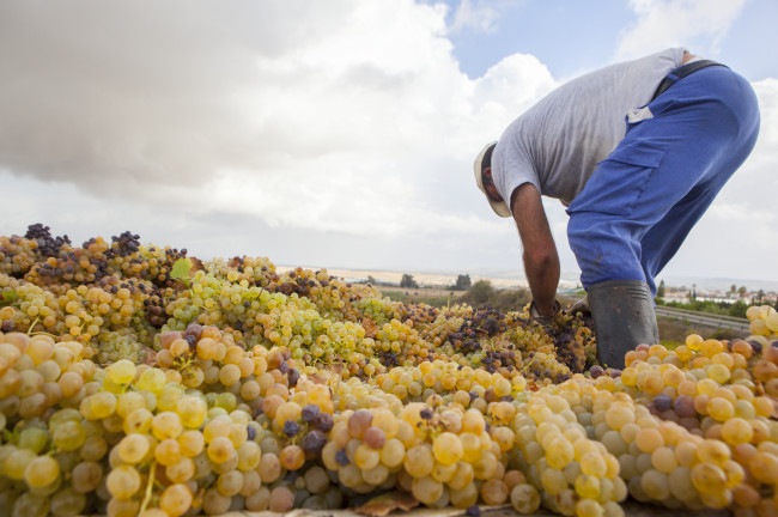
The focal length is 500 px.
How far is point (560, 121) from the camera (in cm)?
140.6
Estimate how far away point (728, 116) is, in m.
1.161
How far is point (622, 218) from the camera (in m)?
1.142
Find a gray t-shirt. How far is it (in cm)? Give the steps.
Position in the image: (576, 127)
Edge pixels: (497, 189), (684, 48)
Span in the image = √((684 - 497)² + (189 - 48)²) = 234 px
Physical span ≈ 65.5 cm
Depth = focal length · physical span / span in the image = 500 · 65.5 / 234 = 140.0 cm
